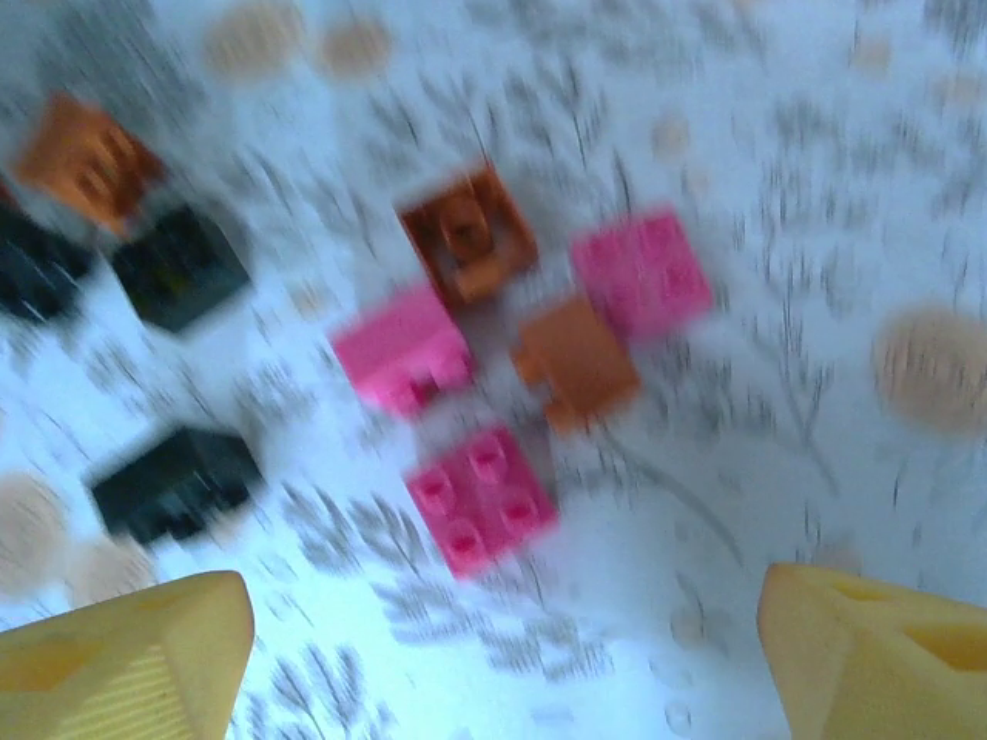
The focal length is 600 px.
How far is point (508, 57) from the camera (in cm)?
21.0
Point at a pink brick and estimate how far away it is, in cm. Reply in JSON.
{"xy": [406, 353], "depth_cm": 15.8}
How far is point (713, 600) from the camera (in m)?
0.16
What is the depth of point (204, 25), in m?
0.23
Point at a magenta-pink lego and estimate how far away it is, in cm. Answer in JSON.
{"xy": [481, 500], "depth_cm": 15.7}
